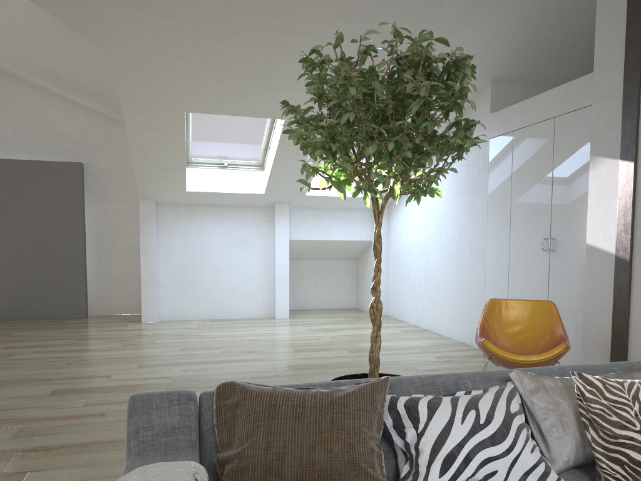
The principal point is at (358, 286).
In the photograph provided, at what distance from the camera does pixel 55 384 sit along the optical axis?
4417mm

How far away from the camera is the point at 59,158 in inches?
319

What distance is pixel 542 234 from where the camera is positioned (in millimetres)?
4991

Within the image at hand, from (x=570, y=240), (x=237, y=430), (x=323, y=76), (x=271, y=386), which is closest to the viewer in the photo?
(x=237, y=430)

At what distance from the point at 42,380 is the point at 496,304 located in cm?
373

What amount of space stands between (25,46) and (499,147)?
502 cm

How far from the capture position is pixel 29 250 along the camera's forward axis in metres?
7.81

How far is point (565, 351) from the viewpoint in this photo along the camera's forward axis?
12.5ft

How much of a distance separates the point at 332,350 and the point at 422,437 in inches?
168

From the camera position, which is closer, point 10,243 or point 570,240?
point 570,240

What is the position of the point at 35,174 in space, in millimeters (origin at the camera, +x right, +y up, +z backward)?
(-4514, 1567, -7765)

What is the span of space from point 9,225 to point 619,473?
838 centimetres

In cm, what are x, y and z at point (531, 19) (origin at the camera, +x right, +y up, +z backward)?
(155, 240, -499)

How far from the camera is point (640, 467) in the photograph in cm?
169

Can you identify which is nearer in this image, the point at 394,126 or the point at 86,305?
the point at 394,126

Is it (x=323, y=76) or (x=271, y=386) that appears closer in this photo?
(x=271, y=386)

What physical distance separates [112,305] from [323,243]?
11.0 feet

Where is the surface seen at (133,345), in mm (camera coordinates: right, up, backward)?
(-2474, -643, -6083)

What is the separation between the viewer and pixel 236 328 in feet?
24.0

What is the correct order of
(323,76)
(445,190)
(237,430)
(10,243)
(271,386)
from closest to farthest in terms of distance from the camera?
1. (237,430)
2. (271,386)
3. (323,76)
4. (445,190)
5. (10,243)

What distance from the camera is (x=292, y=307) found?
9311 mm

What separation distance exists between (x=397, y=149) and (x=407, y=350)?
13.5ft

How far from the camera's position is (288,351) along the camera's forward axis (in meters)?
5.86
